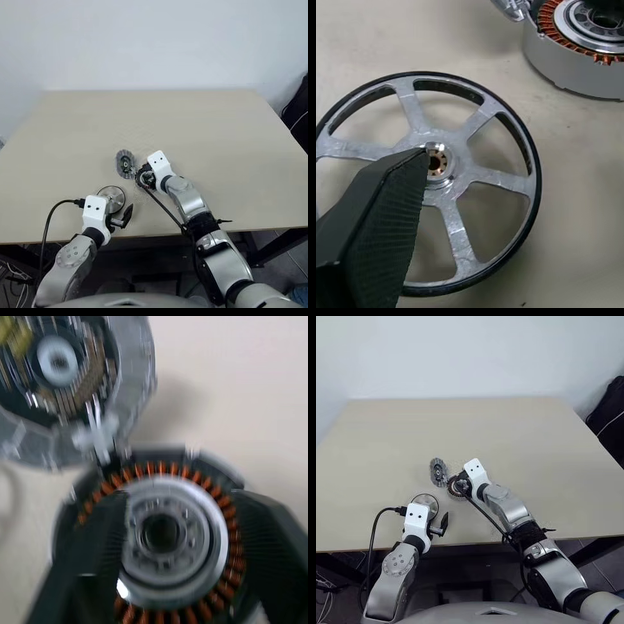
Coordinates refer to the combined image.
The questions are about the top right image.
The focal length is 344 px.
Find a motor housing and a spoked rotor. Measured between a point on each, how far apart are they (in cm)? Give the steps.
Motor housing: at (604, 51), depth ≈ 17.0 cm
Spoked rotor: at (462, 171), depth ≈ 11.7 cm
Gap across the image ≈ 8.2 cm
Depth gap = 17.0 - 11.7 = 5.3 cm
Total distance = √(gap across the image² + depth gap²) = √(8.2² + 5.3²) = 9.8 cm
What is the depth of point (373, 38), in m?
0.191
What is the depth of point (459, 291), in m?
0.109
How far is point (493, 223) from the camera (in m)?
0.126
